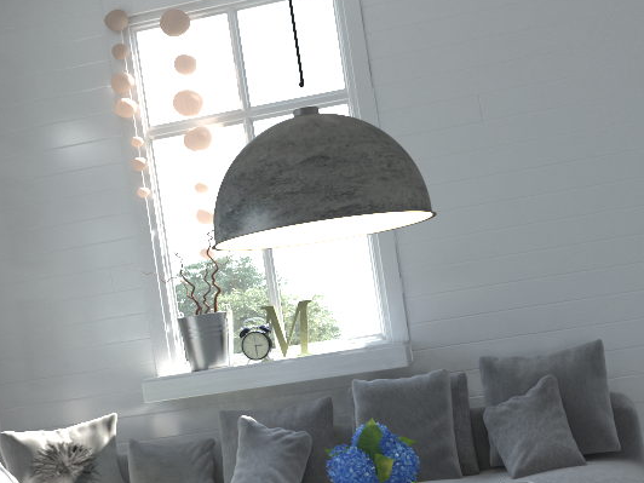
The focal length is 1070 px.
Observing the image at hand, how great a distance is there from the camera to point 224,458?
5.62 meters

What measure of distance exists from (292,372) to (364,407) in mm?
559

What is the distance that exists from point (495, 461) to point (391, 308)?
3.63ft

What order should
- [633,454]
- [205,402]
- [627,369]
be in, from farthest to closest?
[205,402], [627,369], [633,454]

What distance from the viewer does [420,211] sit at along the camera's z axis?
2.70 m

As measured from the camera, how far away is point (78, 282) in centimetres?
631

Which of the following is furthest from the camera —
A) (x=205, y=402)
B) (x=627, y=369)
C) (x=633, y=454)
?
(x=205, y=402)

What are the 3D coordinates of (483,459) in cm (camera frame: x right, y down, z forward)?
(82, 111, 541)

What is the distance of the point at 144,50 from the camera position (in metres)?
6.40

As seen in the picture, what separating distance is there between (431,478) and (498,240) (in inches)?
56.4

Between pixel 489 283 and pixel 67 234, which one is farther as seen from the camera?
pixel 67 234

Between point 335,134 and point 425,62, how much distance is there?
11.4 ft

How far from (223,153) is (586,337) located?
2.29m

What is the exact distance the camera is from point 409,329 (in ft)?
19.6

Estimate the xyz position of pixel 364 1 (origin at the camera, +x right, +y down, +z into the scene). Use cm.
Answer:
(24, -132, 612)

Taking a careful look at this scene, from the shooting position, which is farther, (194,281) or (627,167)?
(194,281)

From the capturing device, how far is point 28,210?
6.39 meters

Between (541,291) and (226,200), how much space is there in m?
3.47

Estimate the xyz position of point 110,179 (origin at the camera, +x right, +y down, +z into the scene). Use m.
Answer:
(-1.24, -0.36, 6.31)

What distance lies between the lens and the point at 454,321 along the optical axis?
19.4ft

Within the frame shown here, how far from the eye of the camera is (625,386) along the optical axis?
18.9 feet

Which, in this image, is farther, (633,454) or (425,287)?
(425,287)

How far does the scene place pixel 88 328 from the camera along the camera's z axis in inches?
247
